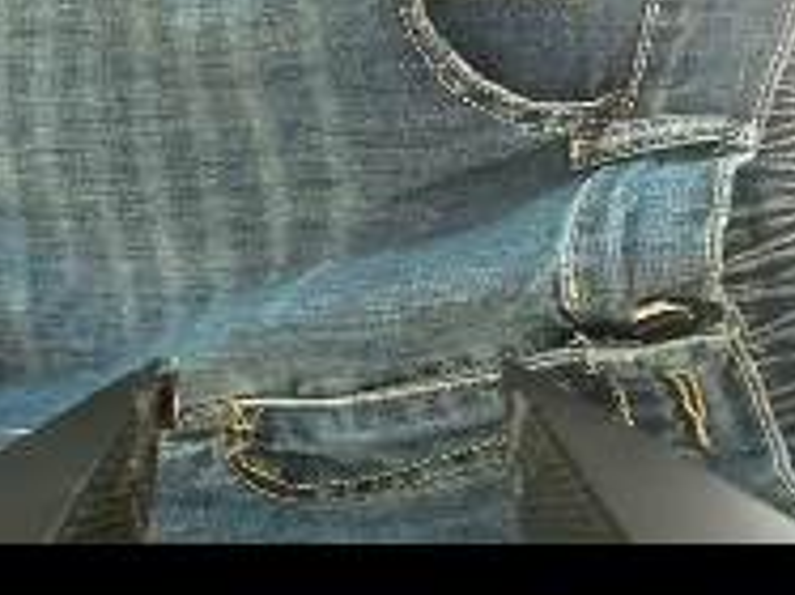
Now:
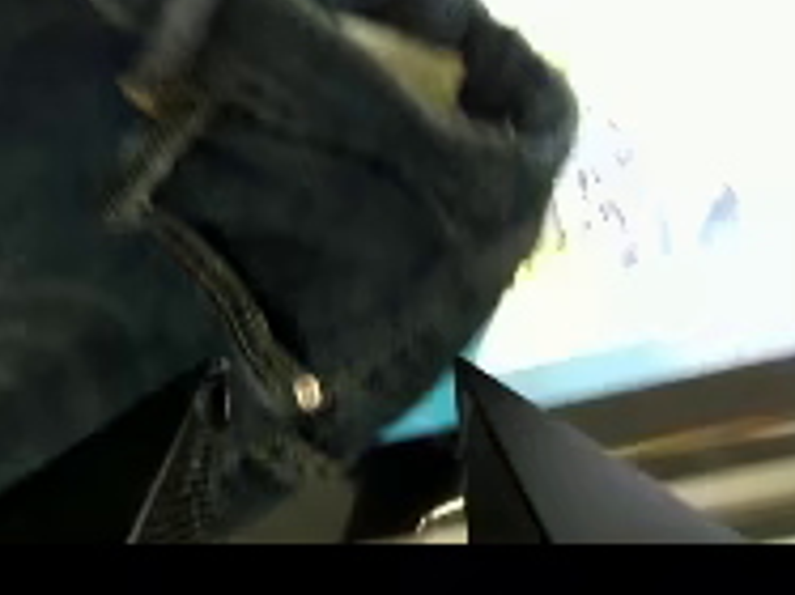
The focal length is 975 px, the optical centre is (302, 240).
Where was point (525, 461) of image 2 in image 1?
on the gripper
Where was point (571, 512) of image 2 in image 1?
on the gripper
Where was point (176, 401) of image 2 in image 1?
on the gripper
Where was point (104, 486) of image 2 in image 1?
on the gripper
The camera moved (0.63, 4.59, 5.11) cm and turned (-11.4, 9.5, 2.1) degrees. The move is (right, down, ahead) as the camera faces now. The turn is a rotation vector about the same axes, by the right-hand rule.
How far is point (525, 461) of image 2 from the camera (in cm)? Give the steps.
Match in image 1: it moves with the camera, so can't triangulate
Depth ≈ 14.0 cm
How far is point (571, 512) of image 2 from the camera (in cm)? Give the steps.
Match in image 1: it moves with the camera, so can't triangulate
Depth ≈ 12.4 cm
